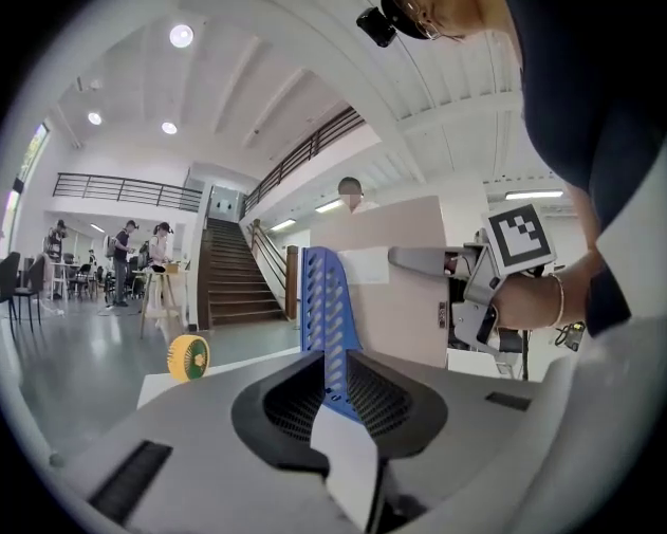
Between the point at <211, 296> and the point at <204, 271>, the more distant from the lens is the point at <211, 296>.
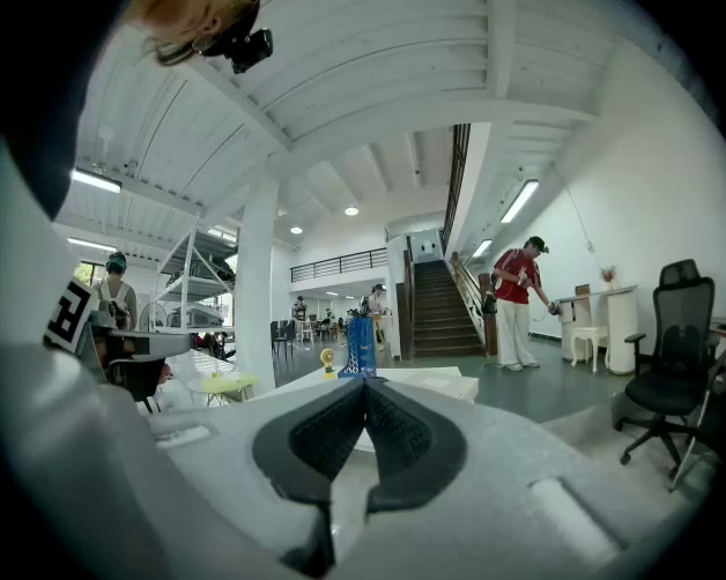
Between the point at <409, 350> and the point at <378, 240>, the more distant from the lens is the point at <378, 240>.
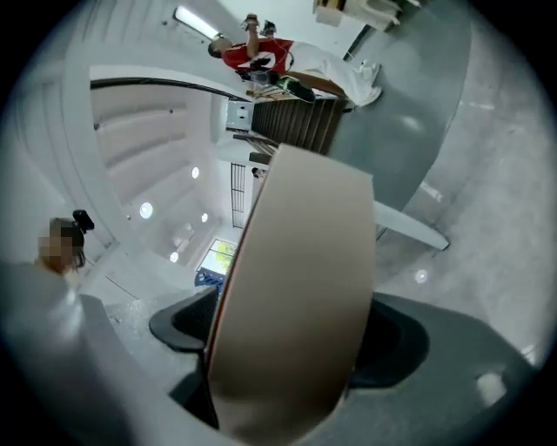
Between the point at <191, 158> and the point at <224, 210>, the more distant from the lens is the point at <224, 210>.
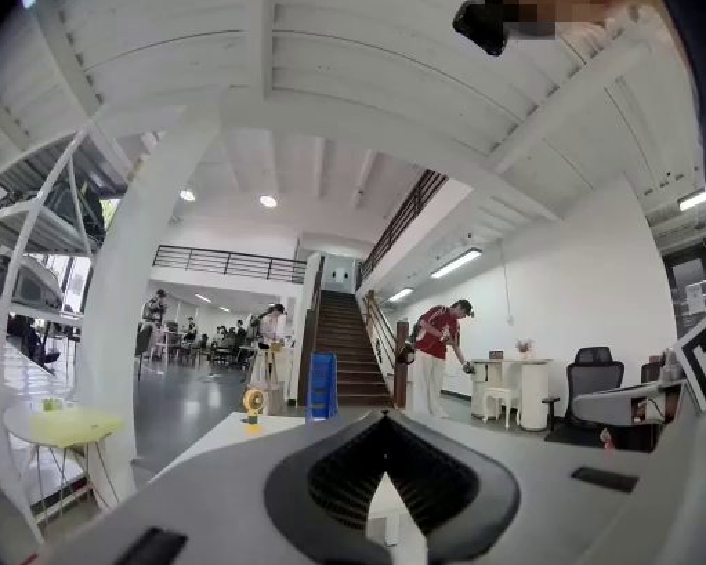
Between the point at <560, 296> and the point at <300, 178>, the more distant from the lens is the point at <300, 178>.
